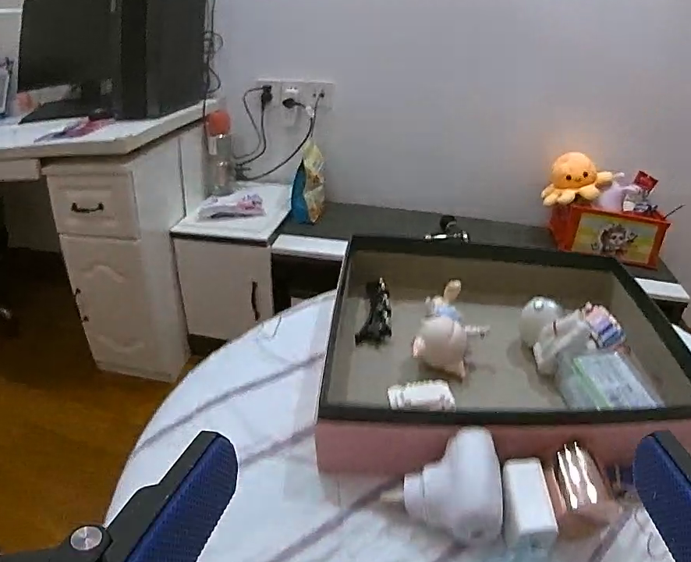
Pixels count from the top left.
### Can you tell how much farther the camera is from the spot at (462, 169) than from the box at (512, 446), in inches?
46.7

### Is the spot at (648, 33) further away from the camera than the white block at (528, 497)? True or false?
true

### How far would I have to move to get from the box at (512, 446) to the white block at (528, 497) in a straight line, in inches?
1.5

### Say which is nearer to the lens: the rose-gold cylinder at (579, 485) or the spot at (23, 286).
rose-gold cylinder at (579, 485)

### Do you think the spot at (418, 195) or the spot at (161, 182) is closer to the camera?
spot at (161, 182)

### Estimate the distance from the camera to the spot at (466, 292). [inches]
18.7

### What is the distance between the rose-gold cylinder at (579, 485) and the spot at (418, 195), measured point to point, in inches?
53.0

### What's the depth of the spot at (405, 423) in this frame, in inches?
10.4

